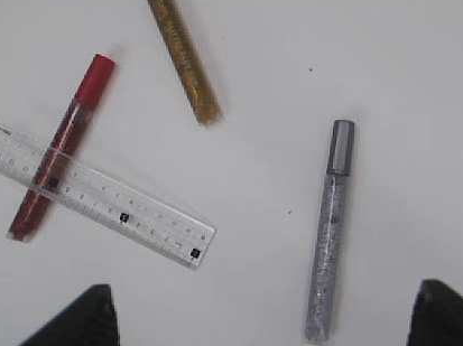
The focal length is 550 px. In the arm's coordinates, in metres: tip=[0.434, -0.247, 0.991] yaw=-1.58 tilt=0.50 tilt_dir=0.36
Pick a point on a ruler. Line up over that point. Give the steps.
Ruler: at (90, 193)
Where the gripper would land: (321, 238)
Offset right in the picture ≈ -0.145 m
Offset up in the picture ≈ 0.027 m
Picture right, in the arm's axes = (cos(yaw), sin(yaw)) = (cos(-1.58), sin(-1.58)) = (-0.009, -1.000)
Picture up, in the arm's axes = (-sin(yaw), cos(yaw)) = (1.000, -0.009)
Move = offset right * picture right + offset up * picture up = -0.145 * (-0.009, -1.000) + 0.027 * (1.000, -0.009) = (0.028, 0.145) m
Goal = tip + move = (0.434, -0.247) + (0.028, 0.145) = (0.462, -0.102) m
Length of the move = sqrt(0.028^2 + 0.145^2) = 0.148 m
Lined up before the move (within 0.02 m)? 0.148 >= 0.02, so no
